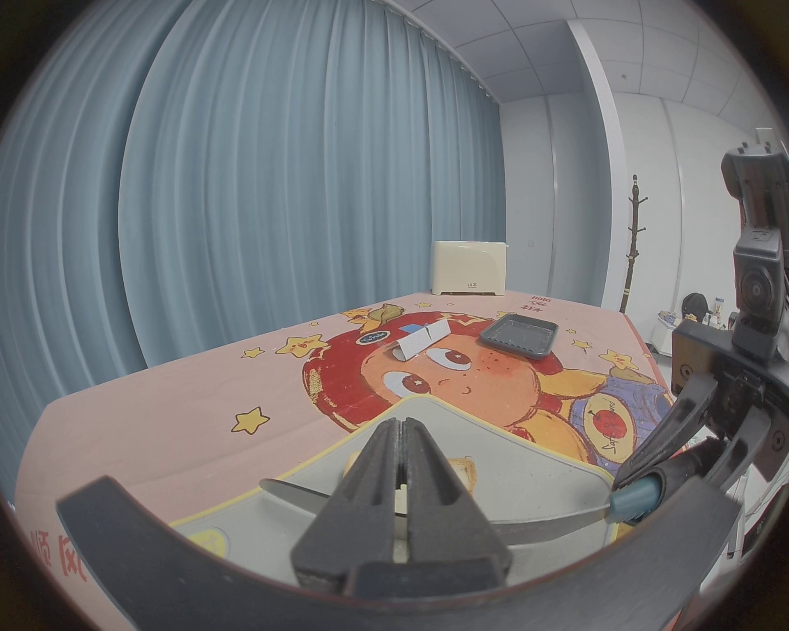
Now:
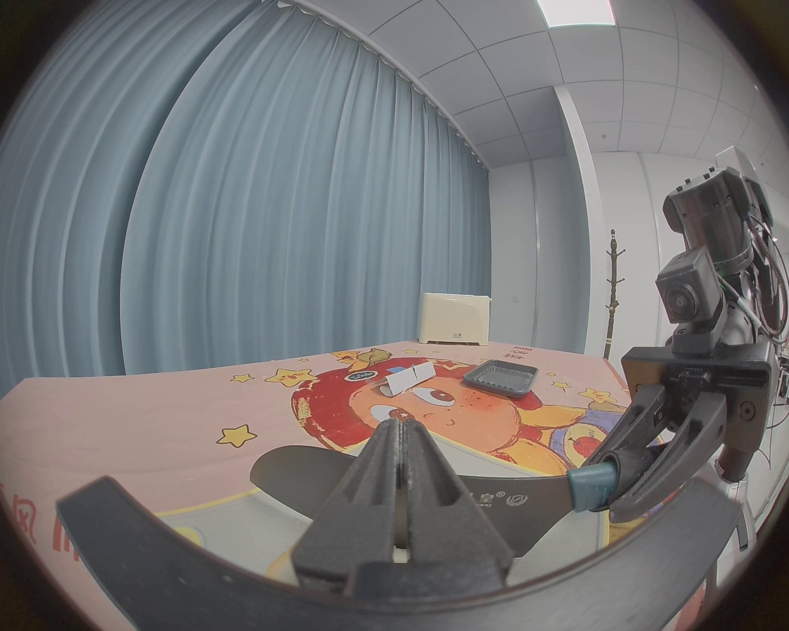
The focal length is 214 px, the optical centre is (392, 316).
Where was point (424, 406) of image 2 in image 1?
[439, 371]
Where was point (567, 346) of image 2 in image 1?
[584, 296]
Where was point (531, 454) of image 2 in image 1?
[549, 429]
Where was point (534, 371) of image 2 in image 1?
[554, 327]
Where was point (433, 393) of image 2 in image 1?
[448, 355]
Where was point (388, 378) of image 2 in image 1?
[401, 341]
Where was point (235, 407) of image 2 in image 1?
[247, 388]
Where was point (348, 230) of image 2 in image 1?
[349, 178]
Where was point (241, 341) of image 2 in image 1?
[252, 308]
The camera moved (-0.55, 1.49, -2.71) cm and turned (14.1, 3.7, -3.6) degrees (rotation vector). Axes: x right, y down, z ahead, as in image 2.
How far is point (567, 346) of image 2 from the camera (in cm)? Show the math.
Match in image 1: (584, 296)
Lens distortion: too large to triangulate
Depth by eye ≈ 206.7 cm
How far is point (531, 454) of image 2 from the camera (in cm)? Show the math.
Match in image 1: (549, 429)
Lens distortion: too large to triangulate
Depth by eye ≈ 15.3 cm
